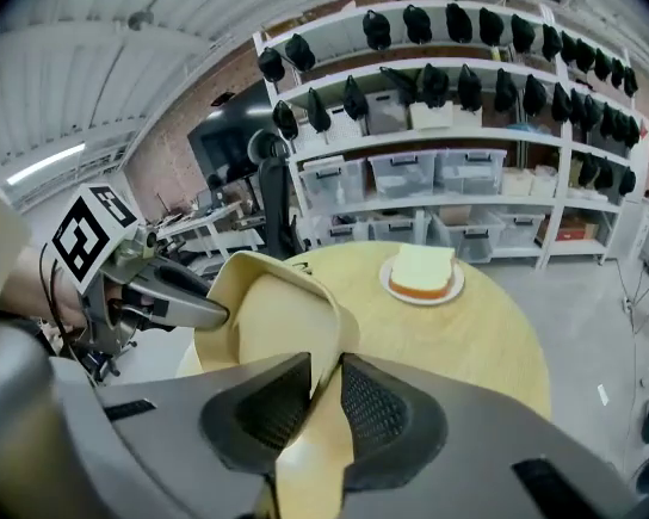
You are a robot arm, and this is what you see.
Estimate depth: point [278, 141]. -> 0.81 m
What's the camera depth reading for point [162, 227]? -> 2.46 m
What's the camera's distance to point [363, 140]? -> 1.01 m
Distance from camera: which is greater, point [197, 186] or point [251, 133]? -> point [197, 186]
